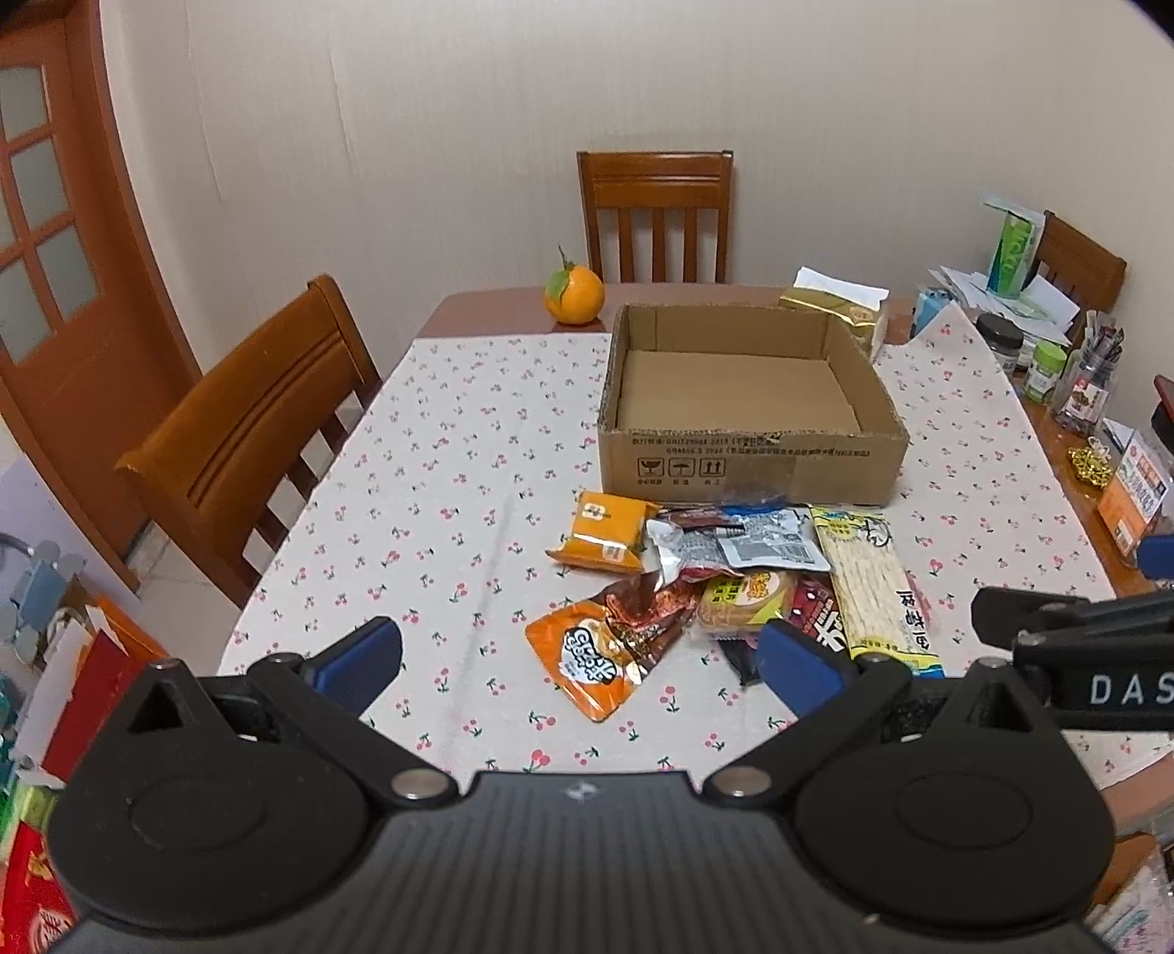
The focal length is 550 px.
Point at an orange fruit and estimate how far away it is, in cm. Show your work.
Pixel: (572, 296)
Opposite edges: (549, 280), (603, 301)
Span in pixels = sqrt((603 - 549)**2 + (301 - 280)**2) = 58 px
Physical span ~ 7.6 cm
Distance = focal length * physical span / span in pixels = 550 * 7.6 / 58 = 72.1 cm
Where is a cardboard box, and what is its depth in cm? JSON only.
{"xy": [723, 402], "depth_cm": 53.8}
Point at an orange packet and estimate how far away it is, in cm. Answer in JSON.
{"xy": [609, 525], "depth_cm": 40.9}
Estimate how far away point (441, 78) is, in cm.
107.5
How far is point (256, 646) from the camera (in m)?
0.374
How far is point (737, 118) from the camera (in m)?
1.090
